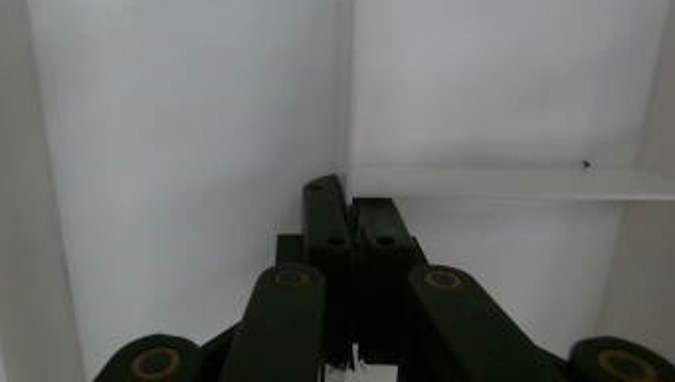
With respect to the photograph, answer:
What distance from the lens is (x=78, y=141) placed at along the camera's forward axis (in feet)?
0.34

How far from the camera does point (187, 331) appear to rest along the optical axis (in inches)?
4.76

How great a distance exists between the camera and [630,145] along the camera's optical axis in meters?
0.11

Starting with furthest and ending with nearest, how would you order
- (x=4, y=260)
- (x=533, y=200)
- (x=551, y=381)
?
(x=533, y=200)
(x=4, y=260)
(x=551, y=381)

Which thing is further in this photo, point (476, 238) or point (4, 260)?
point (476, 238)

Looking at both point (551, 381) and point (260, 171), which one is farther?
point (260, 171)

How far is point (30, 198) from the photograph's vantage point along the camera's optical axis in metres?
0.10

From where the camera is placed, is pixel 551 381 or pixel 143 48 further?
pixel 143 48

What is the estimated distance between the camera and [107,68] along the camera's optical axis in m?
0.10

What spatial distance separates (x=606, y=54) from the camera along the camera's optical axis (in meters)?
0.11

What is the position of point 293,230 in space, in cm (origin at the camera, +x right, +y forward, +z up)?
(-1.2, 11.4, -1.0)

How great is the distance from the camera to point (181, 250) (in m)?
0.11

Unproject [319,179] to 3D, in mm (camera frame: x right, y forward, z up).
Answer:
(-5, 110, 3)

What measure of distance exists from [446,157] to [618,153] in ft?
0.14

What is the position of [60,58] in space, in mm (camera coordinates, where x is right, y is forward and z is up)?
(-66, 97, 32)

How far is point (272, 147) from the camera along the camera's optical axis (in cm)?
10.7

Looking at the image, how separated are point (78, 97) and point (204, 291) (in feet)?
0.20

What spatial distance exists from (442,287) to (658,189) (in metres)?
0.07

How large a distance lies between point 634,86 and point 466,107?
0.133ft

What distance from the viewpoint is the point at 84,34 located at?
9.6 cm

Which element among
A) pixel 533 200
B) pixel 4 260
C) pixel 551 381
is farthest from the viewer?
pixel 533 200

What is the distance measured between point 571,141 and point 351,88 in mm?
59

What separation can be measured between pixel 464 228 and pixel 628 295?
47 mm
